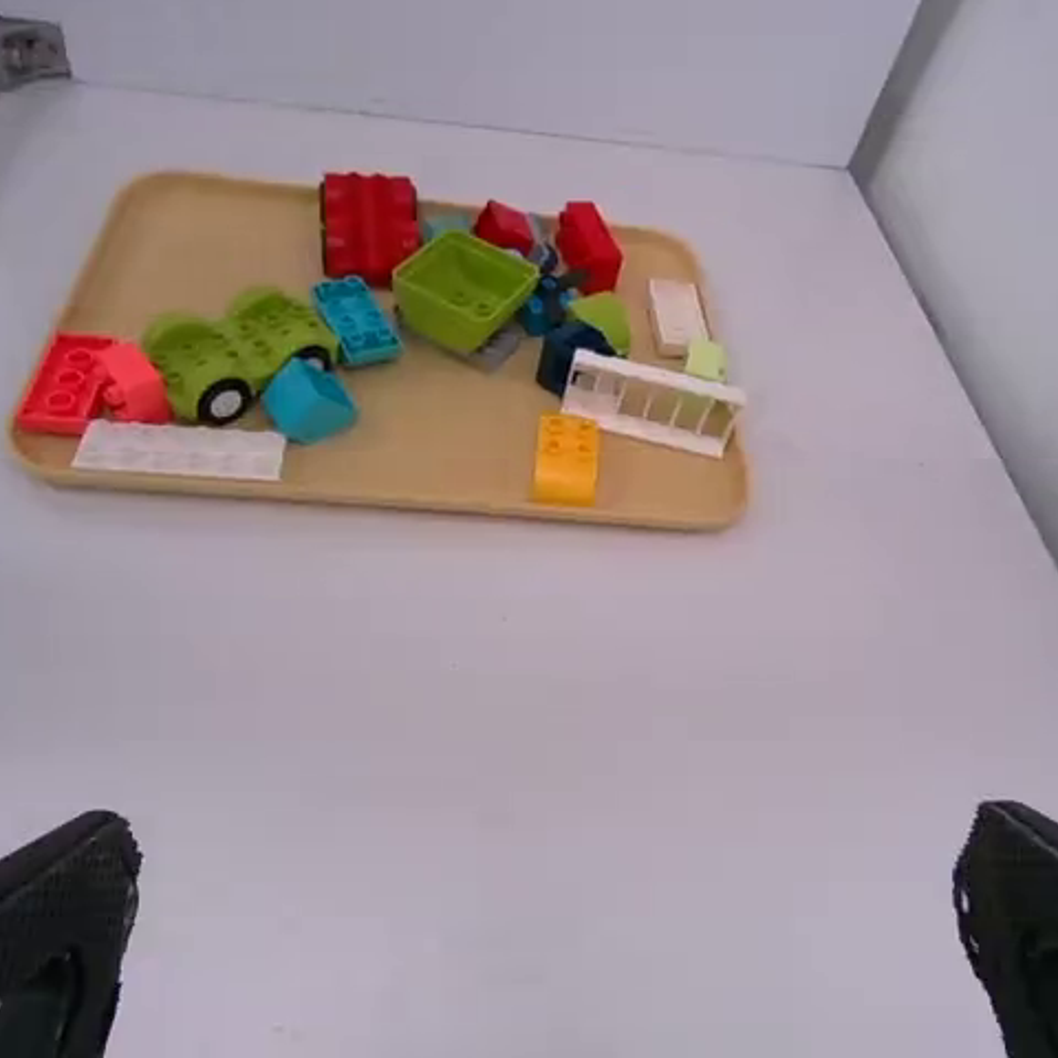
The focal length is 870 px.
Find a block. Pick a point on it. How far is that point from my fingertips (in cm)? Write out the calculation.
Where the fingertips would meet: at (555, 856), depth ≈ 9.5 cm
Block: at (569, 441), depth ≈ 45.8 cm
Forward = object depth - fingertip depth = 45.8 - 9.5 = 36.3 cm
Right of the fingertips ≈ 1.0 cm
Down from the fingertips ≈ -8.6 cm
Total distance = sqrt(forward^2 + right^2 + down^2) = sqrt(36.3^2 + 1.0^2 + (-8.6)^2) = 37.3 cm
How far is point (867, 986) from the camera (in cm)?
33.3
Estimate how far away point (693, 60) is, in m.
0.665
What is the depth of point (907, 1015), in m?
0.329
